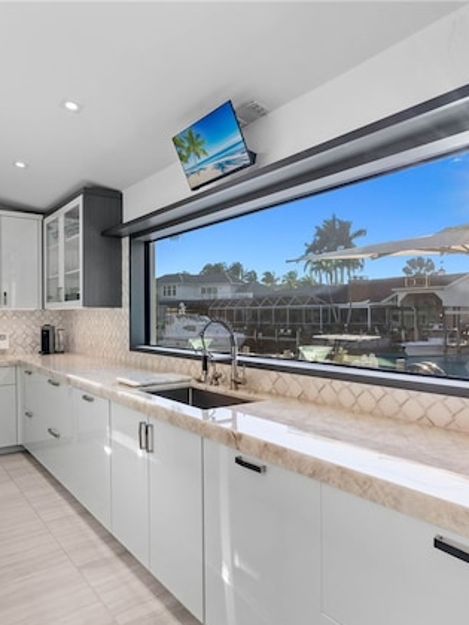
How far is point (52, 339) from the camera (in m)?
4.66
